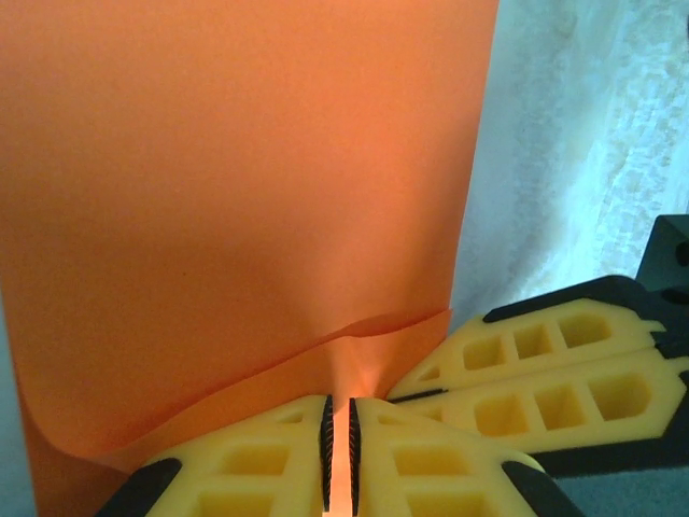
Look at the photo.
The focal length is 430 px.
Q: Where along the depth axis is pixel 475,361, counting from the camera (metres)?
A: 0.113 m, roughly.
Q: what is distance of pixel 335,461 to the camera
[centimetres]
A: The depth is 10.2 cm.
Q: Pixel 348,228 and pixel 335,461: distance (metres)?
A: roughly 0.057 m
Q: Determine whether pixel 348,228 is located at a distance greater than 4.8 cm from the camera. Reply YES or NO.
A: YES.
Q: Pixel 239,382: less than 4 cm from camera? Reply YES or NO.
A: NO.
